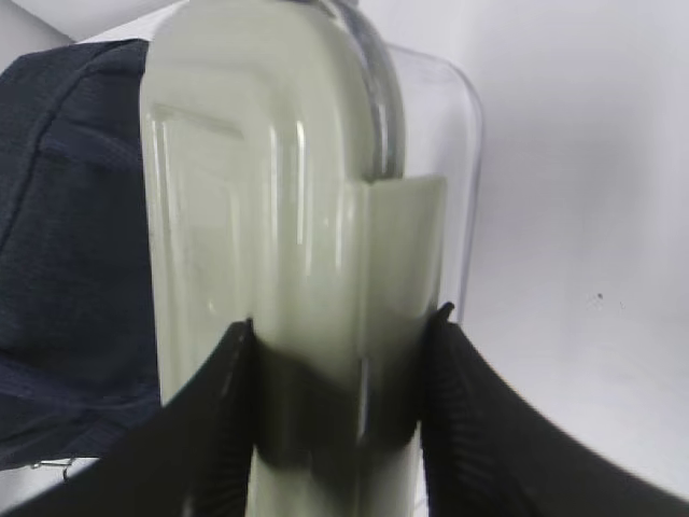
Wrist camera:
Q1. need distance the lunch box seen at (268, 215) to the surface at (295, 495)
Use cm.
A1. Best guess: 5.5 centimetres.

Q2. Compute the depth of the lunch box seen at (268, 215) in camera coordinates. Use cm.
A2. It's roughly 9.7 centimetres from the lens.

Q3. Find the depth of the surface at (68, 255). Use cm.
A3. 26.7 centimetres.

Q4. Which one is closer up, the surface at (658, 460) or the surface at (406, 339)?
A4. Should be the surface at (406, 339).

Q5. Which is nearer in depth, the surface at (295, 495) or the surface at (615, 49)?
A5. The surface at (295, 495) is the nearer one.

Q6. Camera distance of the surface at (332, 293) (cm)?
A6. Roughly 9.3 centimetres from the viewpoint.

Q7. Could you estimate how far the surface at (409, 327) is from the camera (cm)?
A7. 10.1 centimetres from the camera.

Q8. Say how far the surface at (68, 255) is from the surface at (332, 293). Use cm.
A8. Straight line: 22.1 centimetres.

